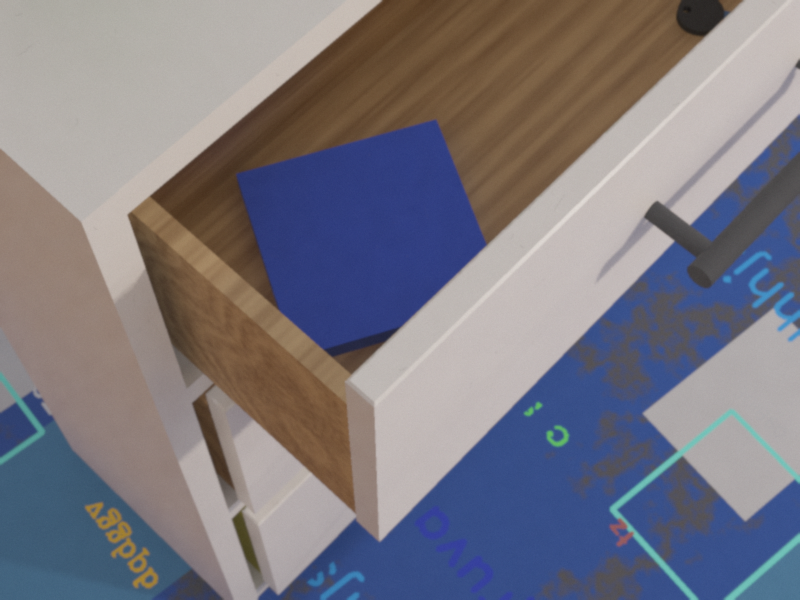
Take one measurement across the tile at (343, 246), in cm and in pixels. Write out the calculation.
Physical span ≈ 8.8 cm
Opposite edges: (266, 271), (470, 206)
Span in pixels = √((470 - 266)² + (271 - 206)²) = 214 px
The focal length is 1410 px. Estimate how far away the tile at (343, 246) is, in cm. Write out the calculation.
Depth = focal length · physical span / span in pixels = 1410 · 8.8 / 214 = 58.0 cm
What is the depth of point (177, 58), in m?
0.443
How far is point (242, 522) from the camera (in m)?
0.753
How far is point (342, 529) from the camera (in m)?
0.846
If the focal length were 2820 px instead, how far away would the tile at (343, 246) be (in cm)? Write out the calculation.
Depth = focal length · physical span / span in pixels = 2820 · 8.8 / 214 = 116.0 cm
